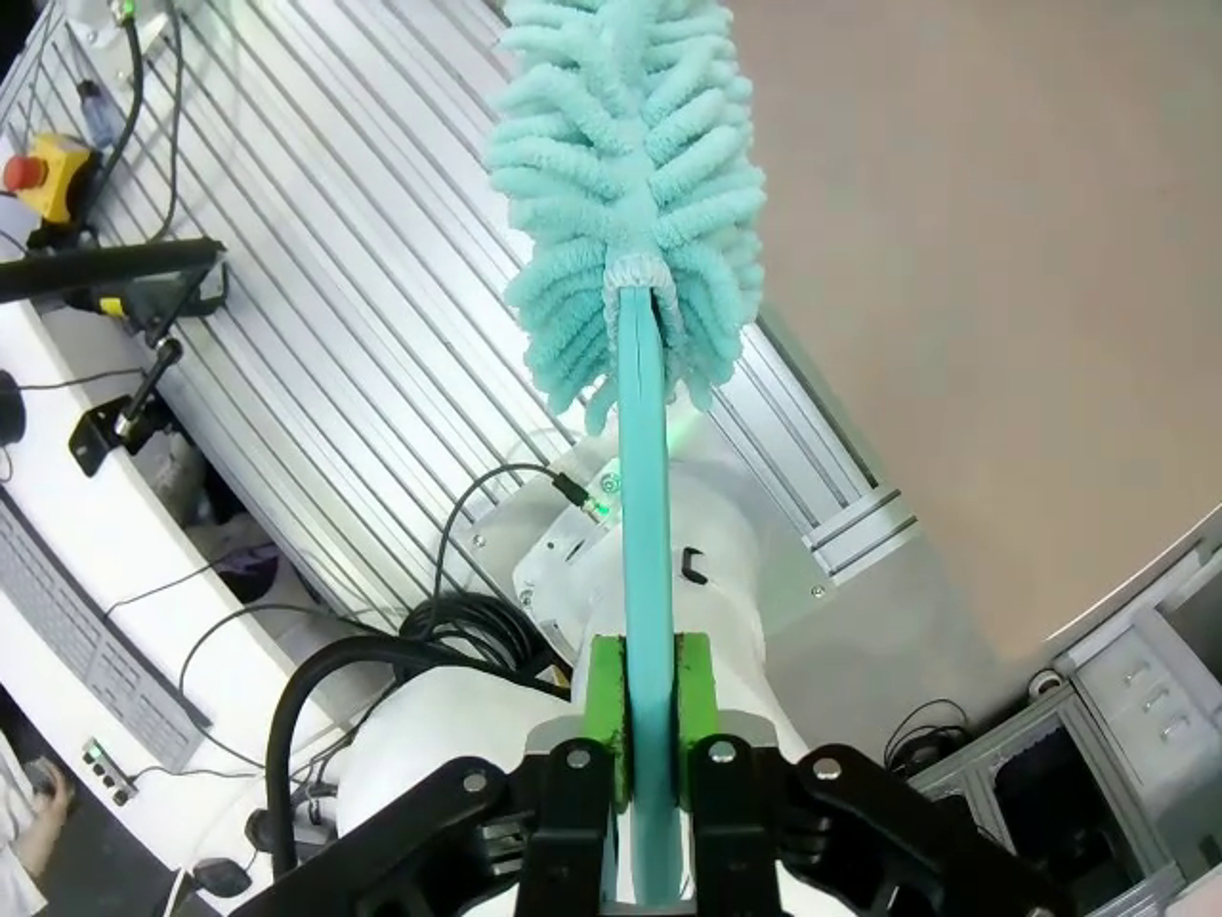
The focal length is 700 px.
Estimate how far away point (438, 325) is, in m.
0.54
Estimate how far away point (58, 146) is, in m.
0.49
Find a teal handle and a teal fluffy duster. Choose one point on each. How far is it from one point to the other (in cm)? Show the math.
Teal handle: at (642, 386), depth ≈ 12.8 cm
Teal fluffy duster: at (617, 153), depth ≈ 12.8 cm
Offset in the image plane ≈ 4.7 cm
Depth offset = 12.8 − 12.8 = 0.0 cm
Straight-line distance = √(offset in the image plane² + depth offset²) = √(4.7² + 0.0²) = 4.7 cm
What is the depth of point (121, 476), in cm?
55.2
